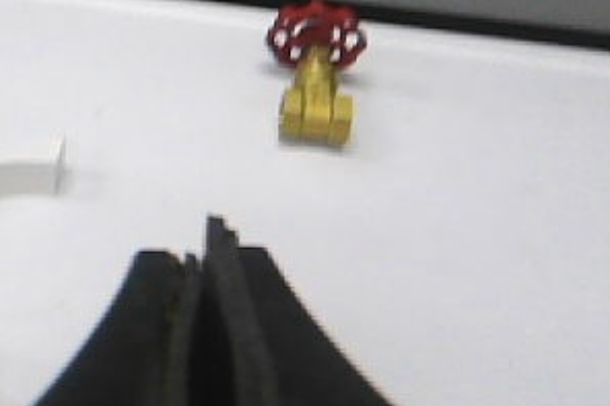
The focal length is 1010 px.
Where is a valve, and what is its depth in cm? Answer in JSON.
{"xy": [316, 36], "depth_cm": 52.9}
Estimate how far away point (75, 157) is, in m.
0.476
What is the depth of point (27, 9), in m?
0.574
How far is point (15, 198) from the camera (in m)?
0.451
